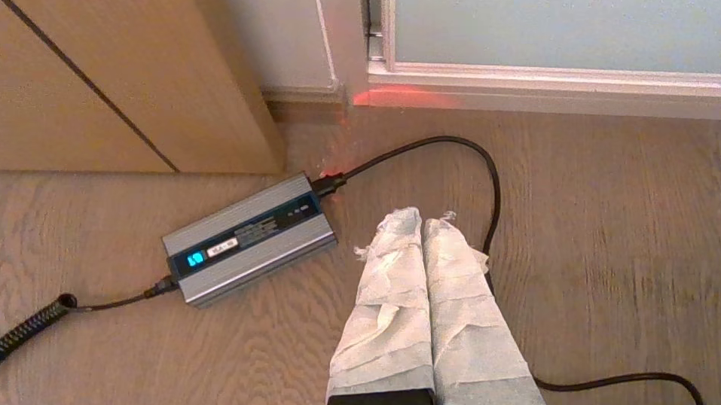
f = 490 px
- I'd like the real length of the grey metal power box, please. Give it in centimetres.
- 22.8cm
- What's the minimum gripper opening that fits around the grey metal power box in centimetres?
- 11.0cm
- What distance separates the grey metal power box from the brown wood-grain panel in centimetres?
- 30.6cm
- So which is further, the brown wood-grain panel or the grey metal power box?
- the grey metal power box
